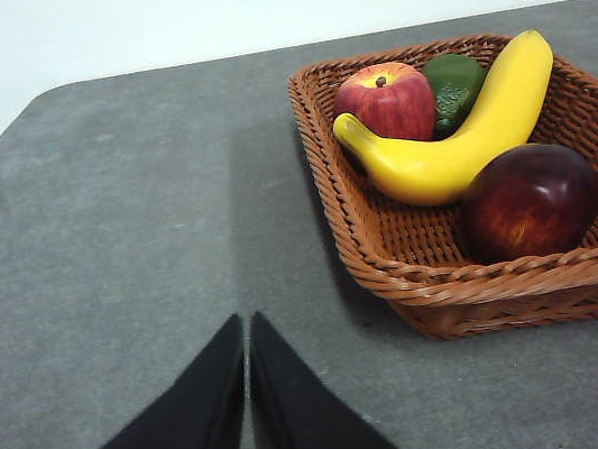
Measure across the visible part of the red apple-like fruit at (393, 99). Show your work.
Actual size ≈ 6.4 cm
Edge pixels: (337, 94), (434, 103)
Size in pixels = √((434 − 337)² + (103 − 94)²) = 97 px
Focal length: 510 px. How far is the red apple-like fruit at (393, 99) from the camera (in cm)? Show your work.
Depth = focal length × actual size ÷ size in pixels = 510 × 6.4 ÷ 97 = 33.6 cm
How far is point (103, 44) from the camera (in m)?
0.679
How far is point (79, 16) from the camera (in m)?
0.660
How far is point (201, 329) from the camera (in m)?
0.286
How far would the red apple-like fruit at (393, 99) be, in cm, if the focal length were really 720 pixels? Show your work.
Depth = focal length × actual size ÷ size in pixels = 720 × 6.4 ÷ 97 = 47.5 cm
